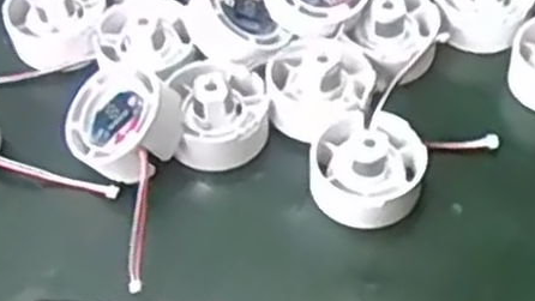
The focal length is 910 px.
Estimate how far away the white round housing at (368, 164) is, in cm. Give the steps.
Endpoints: (309, 167), (428, 167)
Physical size ≈ 5.7 cm
Apparent size = 428 - 309 = 119 px
Depth = focal length × physical size / apparent size = 910 × 5.7 / 119 = 43.6 cm
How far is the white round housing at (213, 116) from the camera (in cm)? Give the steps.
Endpoints: (219, 62), (219, 173)
Physical size ≈ 5.6 cm
Apparent size = 173 - 62 = 111 px
Depth = focal length × physical size / apparent size = 910 × 5.6 / 111 = 45.9 cm
